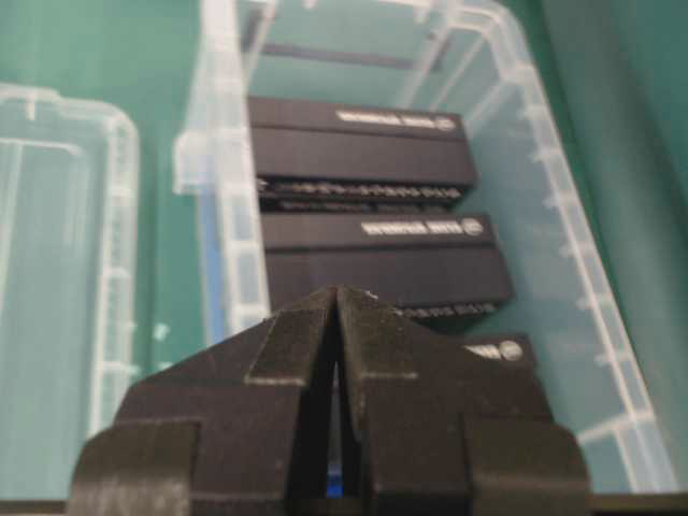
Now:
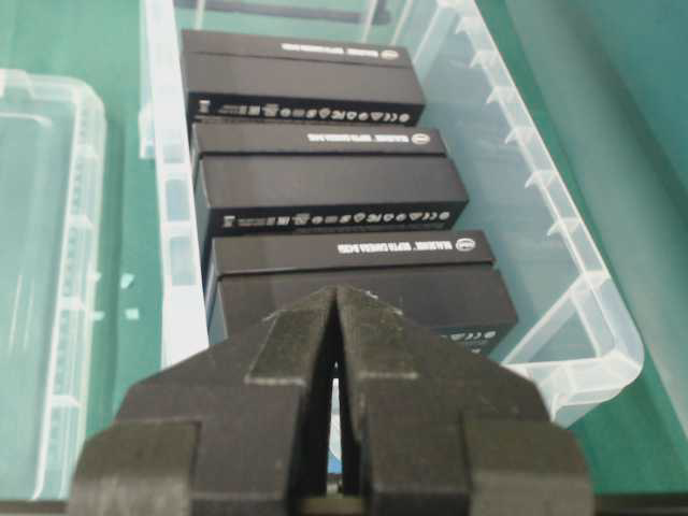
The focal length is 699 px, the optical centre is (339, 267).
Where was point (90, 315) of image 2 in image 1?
[127, 370]
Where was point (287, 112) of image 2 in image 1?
[341, 190]
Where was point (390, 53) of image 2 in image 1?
[446, 122]
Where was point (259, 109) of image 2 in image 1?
[313, 185]
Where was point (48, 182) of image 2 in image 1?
[82, 221]
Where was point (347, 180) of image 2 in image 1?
[402, 278]
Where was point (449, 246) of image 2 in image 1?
[498, 355]
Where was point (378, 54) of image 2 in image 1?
[434, 124]
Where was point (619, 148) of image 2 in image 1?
[646, 200]
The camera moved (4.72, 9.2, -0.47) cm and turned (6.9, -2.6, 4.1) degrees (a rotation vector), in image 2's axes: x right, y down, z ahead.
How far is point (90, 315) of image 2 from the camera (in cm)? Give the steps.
Same point in image 1: (127, 370)
Lens distortion: small
Corrected for the turn = (127, 370) rotated by (-6.9, 2.6, -4.1) degrees = (167, 470)
Shift in y = 470 - 315 = 155 px
Pixels from centre = 470 - 267 = 203 px
Depth = (focal length * move down - pixels from centre * move ahead) / shift = (699 * 9.2 - 203 * (-0.47)) / 155 = (6430.8 - (-95.41)) / 155 = 6526.21 / 155 = 42.1 cm
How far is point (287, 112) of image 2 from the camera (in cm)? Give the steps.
Same point in image 1: (341, 190)
Lens distortion: small
Corrected for the turn = (341, 190) rotated by (-6.9, 2.6, -4.1) degrees = (370, 273)
Shift in y = 273 - 112 = 161 px
Pixels from centre = 273 - 267 = 6 px
Depth = (focal length * move down - pixels from centre * move ahead) / shift = (699 * 9.2 - 6 * (-0.47)) / 161 = (6430.8 - (-2.82)) / 161 = 6433.62 / 161 = 40.0 cm
